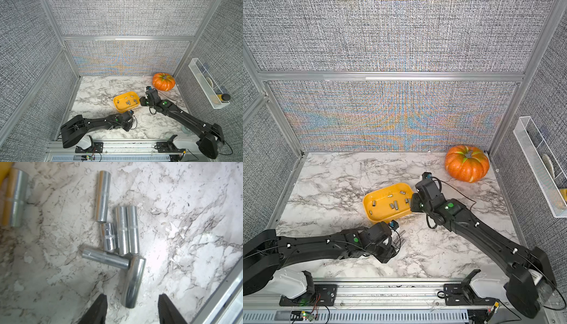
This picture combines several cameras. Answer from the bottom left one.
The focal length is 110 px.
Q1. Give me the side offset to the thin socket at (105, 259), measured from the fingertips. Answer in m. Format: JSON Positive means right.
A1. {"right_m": -0.024}

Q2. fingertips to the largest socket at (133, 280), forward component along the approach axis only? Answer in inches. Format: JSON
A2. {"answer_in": 0.7}

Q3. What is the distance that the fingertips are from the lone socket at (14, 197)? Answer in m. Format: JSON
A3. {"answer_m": 0.124}

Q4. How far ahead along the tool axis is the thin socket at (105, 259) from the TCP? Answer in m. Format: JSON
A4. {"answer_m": 0.025}

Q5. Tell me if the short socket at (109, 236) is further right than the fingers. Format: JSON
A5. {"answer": false}

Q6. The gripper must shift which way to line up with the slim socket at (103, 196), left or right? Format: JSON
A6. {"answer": "left"}

